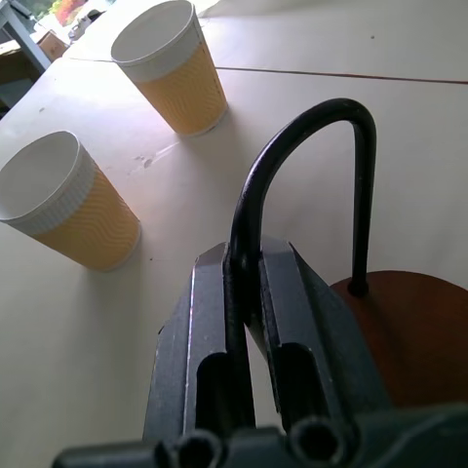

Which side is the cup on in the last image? left
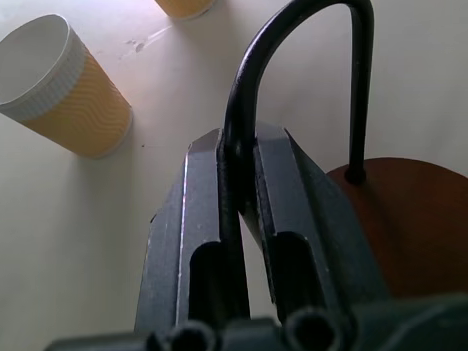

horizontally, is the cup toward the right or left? left
